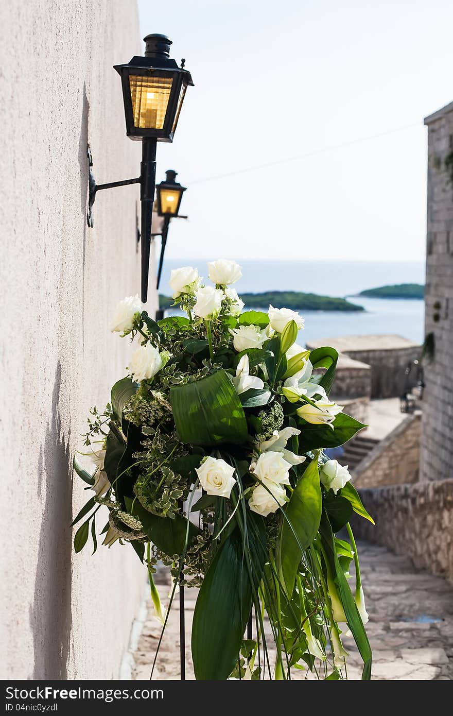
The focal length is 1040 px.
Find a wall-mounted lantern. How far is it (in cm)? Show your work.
Location: (147, 124)
Endpoints: (143, 300), (160, 36)
Span in pixels = √((160 - 143)² + (300 - 36)²) = 265 px
True span ≈ 90.0 cm
Depth = focal length · true span / span in pixels = 1040 · 90.0 / 265 = 353.2 cm
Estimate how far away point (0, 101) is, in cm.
238.4
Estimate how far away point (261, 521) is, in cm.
288.3
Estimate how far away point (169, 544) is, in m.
2.94
